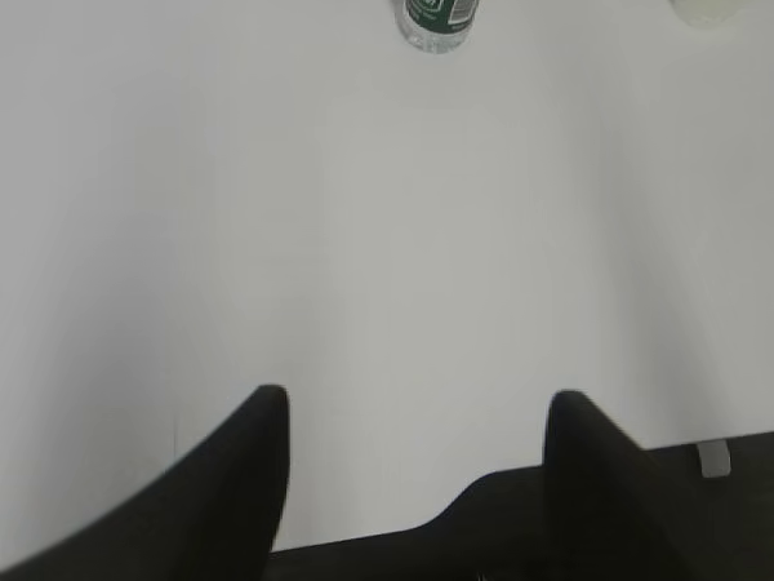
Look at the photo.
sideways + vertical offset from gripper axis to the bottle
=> right by 1.7cm, up by 7.3cm
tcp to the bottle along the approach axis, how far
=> 39.8cm
